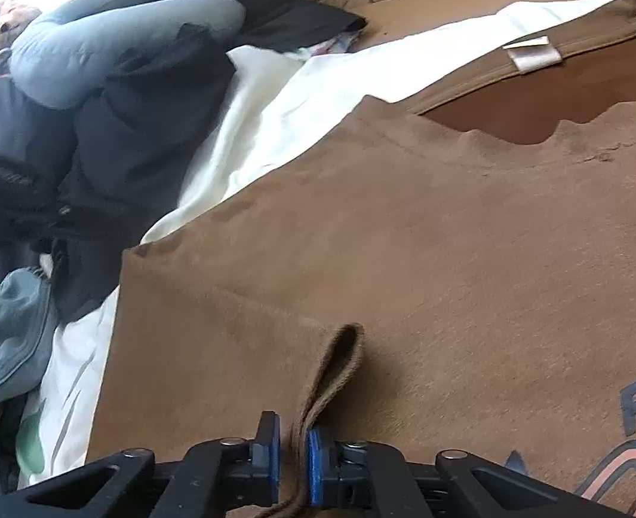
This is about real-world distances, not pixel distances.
The distance separating the spot at pixel (416, 66) and the spot at pixel (77, 381) is roughly 31.6 centimeters.
From where the picture was taken, the spot at pixel (68, 512) is about 5.4 centimeters away.
Of the two, the spot at pixel (162, 394) and the spot at pixel (77, 381), the farther is the spot at pixel (77, 381).
The spot at pixel (416, 66) is at a depth of 27.5 centimeters.
The z-distance from the camera to the spot at pixel (403, 184) is 20.8 centimeters.
As far as I can tell, the spot at pixel (261, 38) is 40.3 centimeters from the camera.
